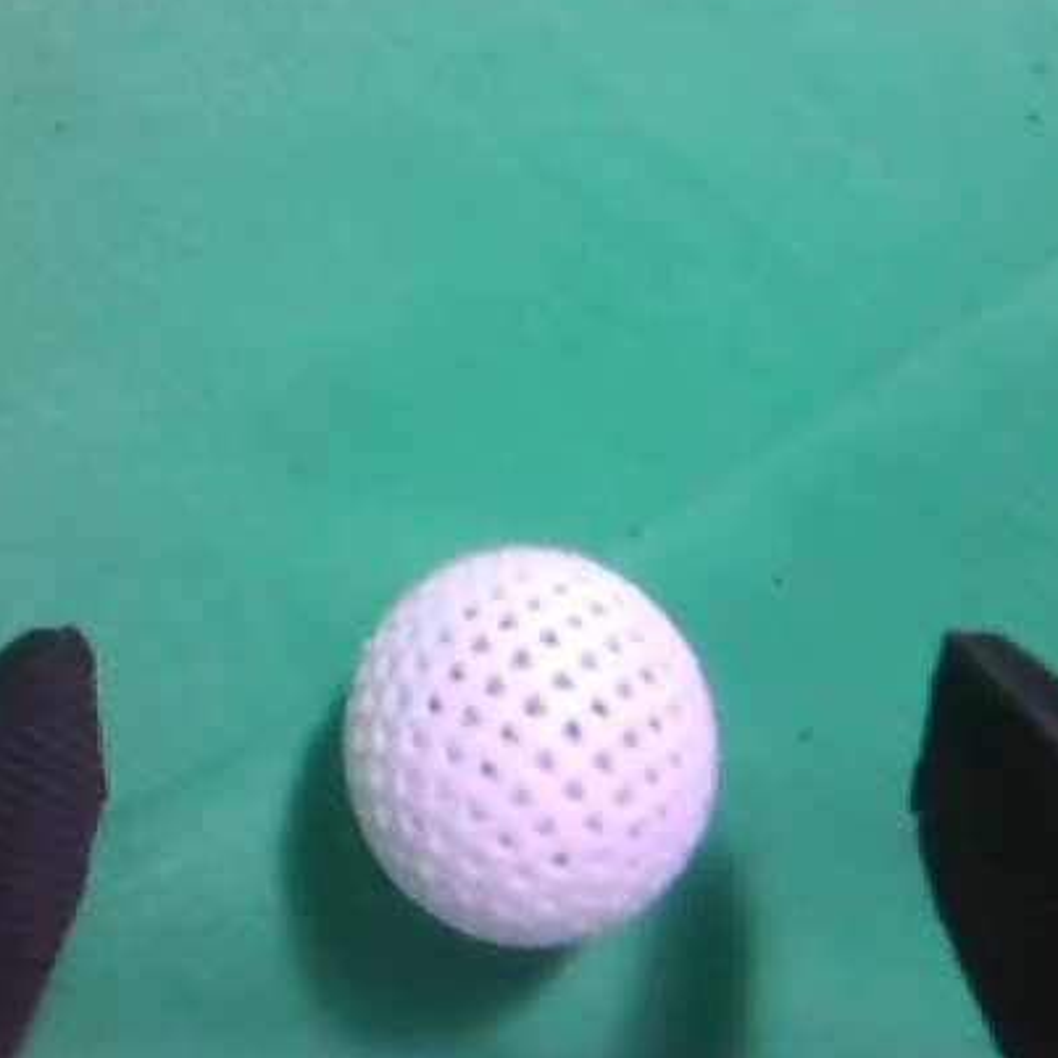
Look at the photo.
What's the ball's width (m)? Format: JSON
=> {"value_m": 0.039}
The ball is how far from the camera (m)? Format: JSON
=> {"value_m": 0.123}
